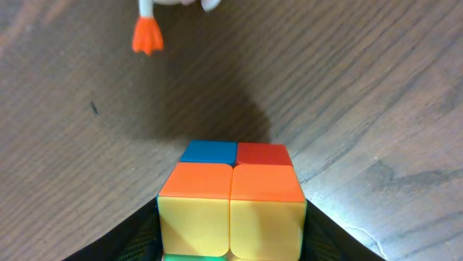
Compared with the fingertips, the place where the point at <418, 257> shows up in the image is lower.
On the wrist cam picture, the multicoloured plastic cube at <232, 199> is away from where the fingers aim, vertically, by 1.9 cm up.
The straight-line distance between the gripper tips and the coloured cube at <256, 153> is 3.2 cm.
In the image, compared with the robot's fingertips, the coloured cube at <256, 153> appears higher.
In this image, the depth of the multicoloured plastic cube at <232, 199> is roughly 7.7 cm.
